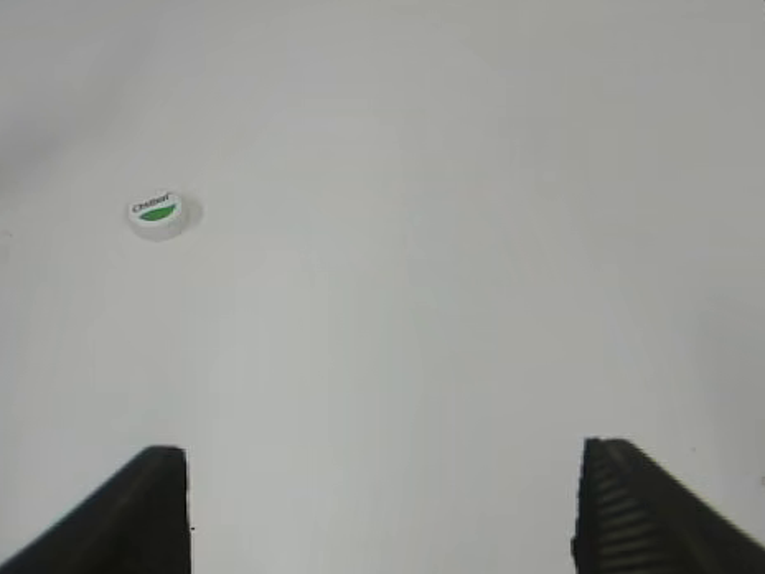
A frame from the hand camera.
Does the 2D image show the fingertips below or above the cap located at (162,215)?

Below

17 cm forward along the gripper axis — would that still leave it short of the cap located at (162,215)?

Yes

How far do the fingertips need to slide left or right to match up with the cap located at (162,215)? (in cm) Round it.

left: 12

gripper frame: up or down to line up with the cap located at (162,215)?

down

